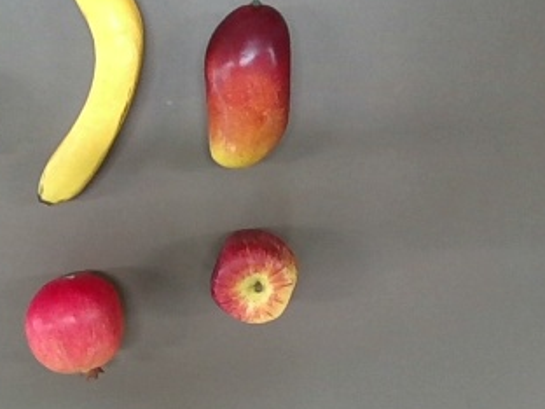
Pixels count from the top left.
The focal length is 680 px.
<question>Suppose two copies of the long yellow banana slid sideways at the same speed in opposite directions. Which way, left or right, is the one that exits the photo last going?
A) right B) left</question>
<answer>A</answer>
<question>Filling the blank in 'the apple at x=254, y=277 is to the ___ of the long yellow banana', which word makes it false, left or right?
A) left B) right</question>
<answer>A</answer>
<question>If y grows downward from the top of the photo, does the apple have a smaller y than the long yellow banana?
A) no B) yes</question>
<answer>A</answer>
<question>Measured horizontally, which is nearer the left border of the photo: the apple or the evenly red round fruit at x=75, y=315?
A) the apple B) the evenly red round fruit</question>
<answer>B</answer>
